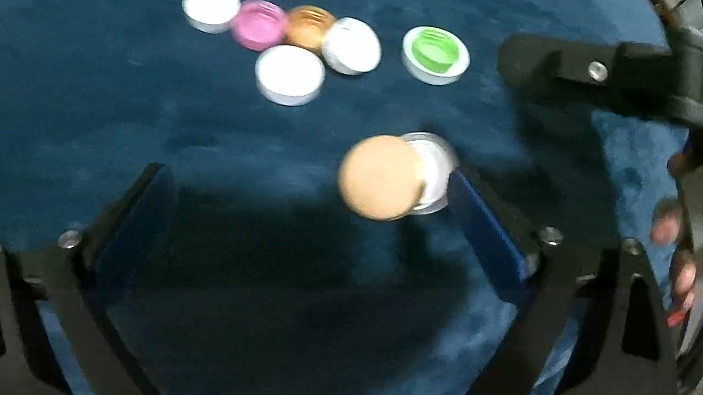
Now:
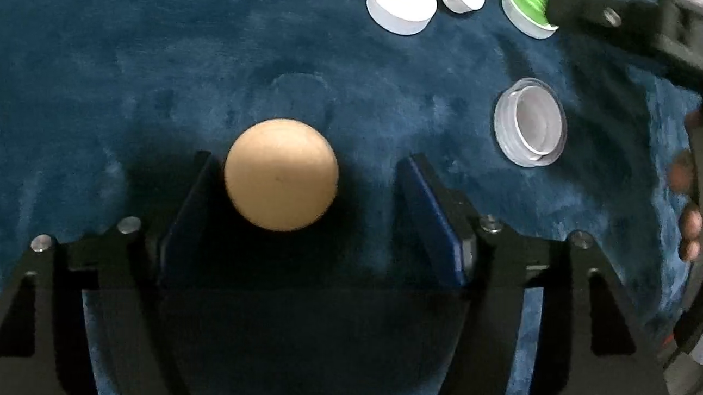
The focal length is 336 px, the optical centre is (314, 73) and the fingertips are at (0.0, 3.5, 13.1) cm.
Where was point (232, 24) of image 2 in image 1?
[149, 109]
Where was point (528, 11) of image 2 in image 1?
[424, 61]
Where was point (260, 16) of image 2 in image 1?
[172, 99]
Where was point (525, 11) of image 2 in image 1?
[421, 62]
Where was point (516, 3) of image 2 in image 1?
[411, 55]
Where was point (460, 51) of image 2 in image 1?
[348, 111]
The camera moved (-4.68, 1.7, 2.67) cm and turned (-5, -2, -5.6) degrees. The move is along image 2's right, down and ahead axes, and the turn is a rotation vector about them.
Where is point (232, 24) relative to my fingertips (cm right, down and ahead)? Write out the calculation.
Match in image 1: (149, 109)
Lens distortion: too large to triangulate
Depth by eye ~ 13.6 cm
Right of the camera = (x - centre x) * depth / focal length = (232 - 314) * 13.6 / 336 = -3.3 cm
Down from the camera = (y - centre y) * depth / focal length = (24 - 73) * 13.6 / 336 = -2.0 cm
Offset = (right, down, depth) - fingertips = (-3.3, -2.0, 13.6) - (0.0, 3.5, 13.1) = (-3.3, -5.5, 0.5) cm
Between the fingers? no
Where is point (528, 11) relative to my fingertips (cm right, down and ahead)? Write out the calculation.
Match in image 1: (424, 61)
Lens distortion: too large to triangulate
Depth by eye ~ 15.5 cm
Right of the camera ~ 11.8 cm
Down from the camera ~ -3.4 cm
Offset = (right, down, depth) - fingertips = (11.8, -3.4, 15.5) - (0.0, 3.5, 13.1) = (11.8, -6.9, 2.4) cm
Between the fingers? no
